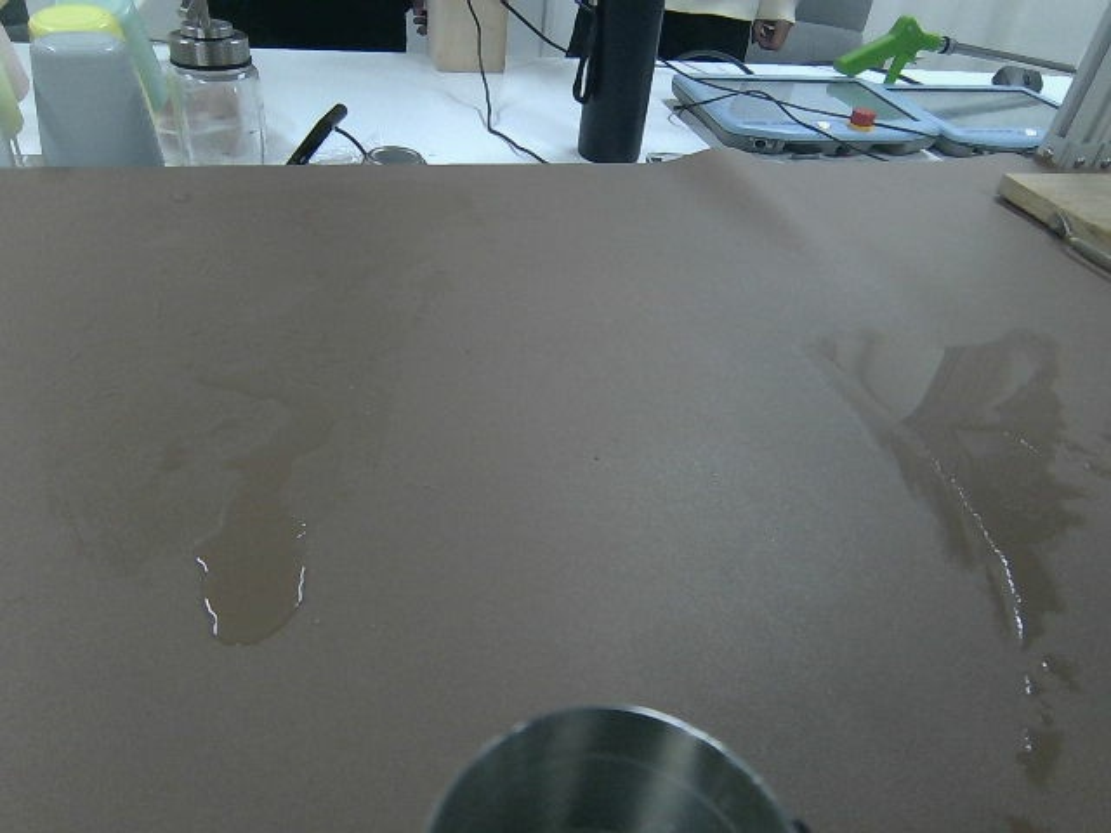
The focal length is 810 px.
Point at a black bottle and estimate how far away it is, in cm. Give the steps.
Position in the image: (622, 42)
Opposite edges: (578, 77), (649, 82)
Size in pixels = sqrt((649 - 578)^2 + (82 - 77)^2) = 71 px
Real size: about 7.5 cm
Depth = focal length * real size / size in pixels = 810 * 7.5 / 71 = 85.6 cm
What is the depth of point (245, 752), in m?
0.220
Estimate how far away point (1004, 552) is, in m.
0.314
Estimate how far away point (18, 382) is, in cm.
33.2
